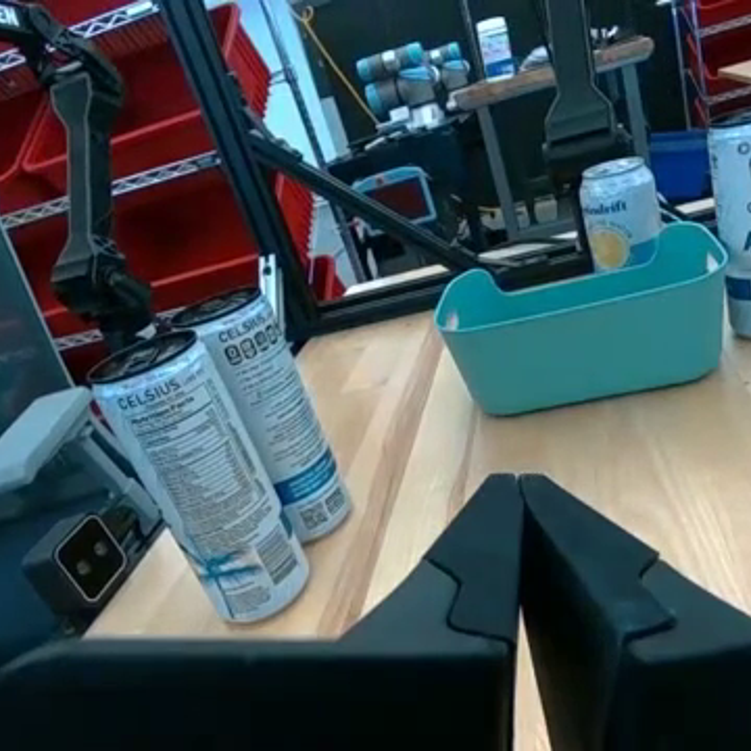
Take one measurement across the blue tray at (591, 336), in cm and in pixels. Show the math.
Actual size ≈ 18.1 cm
Edges: (454, 354), (723, 293)
Apparent size = sqrt((723 - 454)^2 + (354 - 293)^2) = 276 px
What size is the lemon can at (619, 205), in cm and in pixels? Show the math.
Actual size ≈ 9.0 cm
Edges: (612, 162), (630, 265)
Apparent size = sqrt((630 - 612)^2 + (265 - 162)^2) = 105 px
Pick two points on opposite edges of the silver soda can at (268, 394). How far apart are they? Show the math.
Actual size ≈ 15.9 cm
Edges: (212, 299), (343, 520)
Apparent size = sqrt((343 - 212)^2 + (520 - 299)^2) = 257 px
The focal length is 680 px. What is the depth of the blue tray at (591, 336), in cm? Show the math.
Depth = focal length * actual size / apparent size = 680 * 18.1 / 276 = 44.6 cm
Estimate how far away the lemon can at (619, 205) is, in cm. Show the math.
Depth = focal length * actual size / apparent size = 680 * 9.0 / 105 = 58.3 cm
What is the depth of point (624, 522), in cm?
36.2
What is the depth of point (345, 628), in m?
0.348
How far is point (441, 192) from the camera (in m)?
3.115
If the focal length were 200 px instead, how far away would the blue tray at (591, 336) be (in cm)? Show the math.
Depth = focal length * actual size / apparent size = 200 * 18.1 / 276 = 13.1 cm
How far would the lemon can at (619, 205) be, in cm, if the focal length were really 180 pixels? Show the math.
Depth = focal length * actual size / apparent size = 180 * 9.0 / 105 = 15.4 cm
